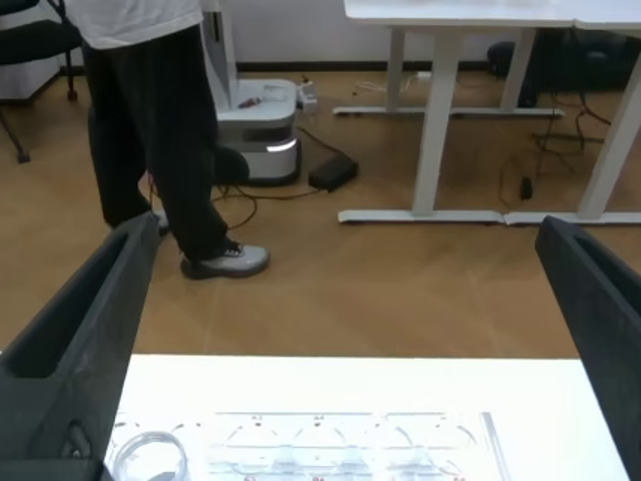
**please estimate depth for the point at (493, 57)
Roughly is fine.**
2.9 meters

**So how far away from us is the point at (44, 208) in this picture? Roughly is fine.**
1.8 meters

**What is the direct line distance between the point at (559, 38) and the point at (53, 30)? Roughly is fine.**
2.5 meters

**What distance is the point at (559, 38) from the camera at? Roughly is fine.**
2.6 meters

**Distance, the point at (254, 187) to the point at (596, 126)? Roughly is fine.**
1.7 meters

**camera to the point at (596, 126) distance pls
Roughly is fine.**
2.4 meters

